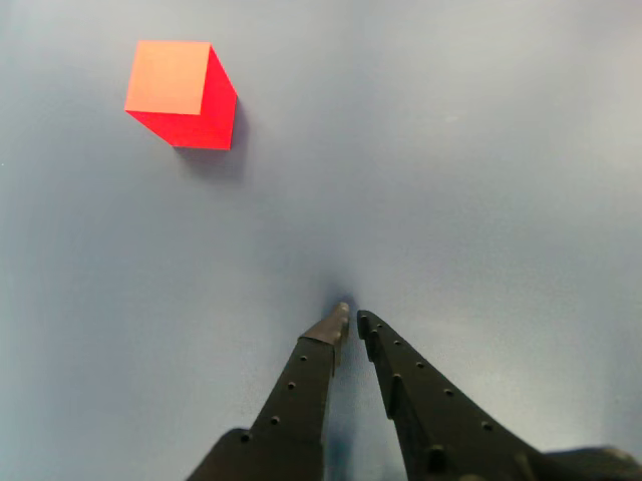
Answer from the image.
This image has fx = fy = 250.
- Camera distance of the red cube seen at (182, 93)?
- 119 mm
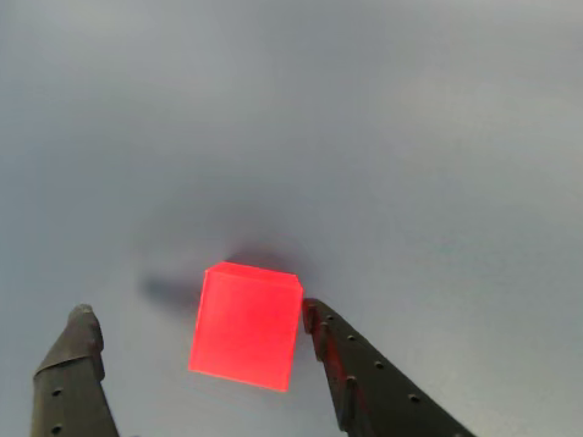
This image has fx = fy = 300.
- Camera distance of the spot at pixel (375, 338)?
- 156 mm
